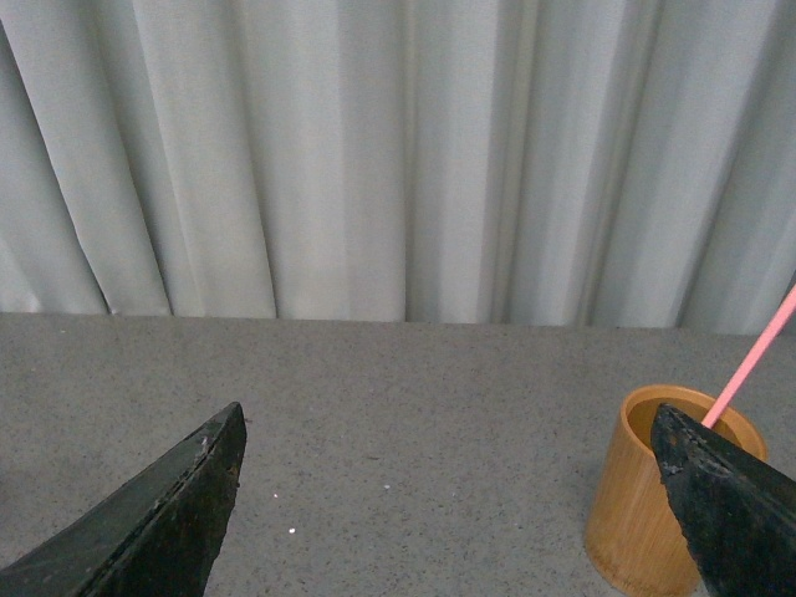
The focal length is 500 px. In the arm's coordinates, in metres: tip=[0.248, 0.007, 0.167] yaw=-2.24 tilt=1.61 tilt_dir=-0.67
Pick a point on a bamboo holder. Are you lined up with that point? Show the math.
Bamboo holder: pixel (637, 547)
Where the gripper would land, going straight down: below the picture
Gap right in the picture ≈ 0.142 m
Gap up in the picture ≈ 0.131 m
Picture right, in the arm's axes = (cos(yaw), sin(yaw)) = (cos(-2.24), sin(-2.24)) = (-0.620, -0.784)
Picture up, in the arm's axes = (-sin(yaw), cos(yaw)) = (0.784, -0.620)
Move = gap right × picture right + gap up × picture up = 0.142 × (-0.620, -0.784) + 0.131 × (0.784, -0.620) = (0.015, -0.193) m
Target = tip + move = (0.248, 0.007) + (0.015, -0.193) = (0.263, -0.186) m
Distance to move = √(0.015² + (-0.193)²) = 0.194 m
Lined up (within 0.02 m)? 0.194 ≥ 0.02, so no
